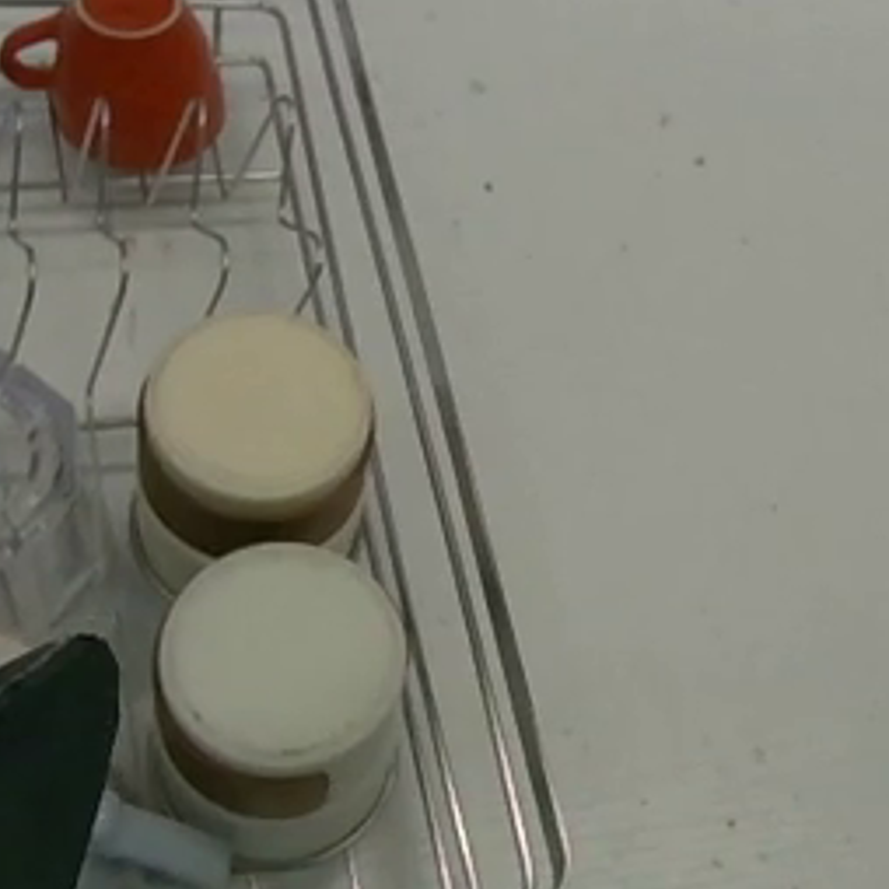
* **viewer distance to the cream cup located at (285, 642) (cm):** 36.3
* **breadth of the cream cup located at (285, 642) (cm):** 6.4
